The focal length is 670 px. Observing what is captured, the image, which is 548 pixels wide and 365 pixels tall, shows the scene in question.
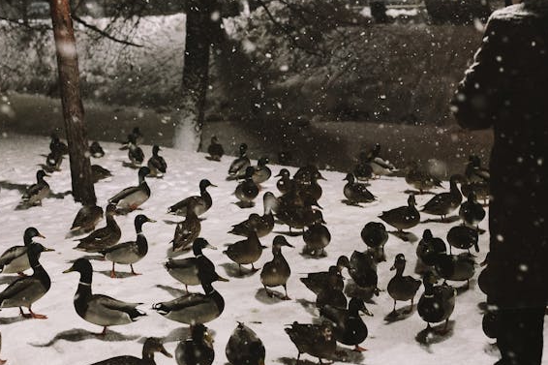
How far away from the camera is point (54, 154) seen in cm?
1357

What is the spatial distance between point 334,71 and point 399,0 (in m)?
9.61

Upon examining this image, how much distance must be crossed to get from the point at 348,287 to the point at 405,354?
175 centimetres

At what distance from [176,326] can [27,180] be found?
745cm

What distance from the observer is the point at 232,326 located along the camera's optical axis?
22.2 ft

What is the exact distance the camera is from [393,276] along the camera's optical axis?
8039 millimetres

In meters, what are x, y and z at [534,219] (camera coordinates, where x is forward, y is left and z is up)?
(3.38, -1.34, -0.19)

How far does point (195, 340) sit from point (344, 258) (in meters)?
3.05

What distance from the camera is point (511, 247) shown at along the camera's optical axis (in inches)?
136

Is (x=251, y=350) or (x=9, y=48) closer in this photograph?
(x=251, y=350)

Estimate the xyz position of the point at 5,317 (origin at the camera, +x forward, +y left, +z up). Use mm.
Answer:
(6755, 2717, -1362)

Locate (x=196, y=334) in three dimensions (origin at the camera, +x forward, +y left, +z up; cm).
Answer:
(547, 64, -125)

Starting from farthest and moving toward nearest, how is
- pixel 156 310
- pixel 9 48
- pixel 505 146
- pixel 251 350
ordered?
pixel 9 48, pixel 156 310, pixel 251 350, pixel 505 146

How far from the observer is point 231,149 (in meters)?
22.5

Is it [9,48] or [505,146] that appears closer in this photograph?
[505,146]

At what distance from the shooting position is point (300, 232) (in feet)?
32.7

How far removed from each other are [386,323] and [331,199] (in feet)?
15.7

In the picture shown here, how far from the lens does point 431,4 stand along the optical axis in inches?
1136

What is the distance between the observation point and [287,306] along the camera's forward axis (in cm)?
744

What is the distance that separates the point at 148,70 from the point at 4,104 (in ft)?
21.4

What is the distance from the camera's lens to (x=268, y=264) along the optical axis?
7548 mm

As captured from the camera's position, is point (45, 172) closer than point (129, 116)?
Yes

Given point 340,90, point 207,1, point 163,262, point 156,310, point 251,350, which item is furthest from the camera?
point 340,90
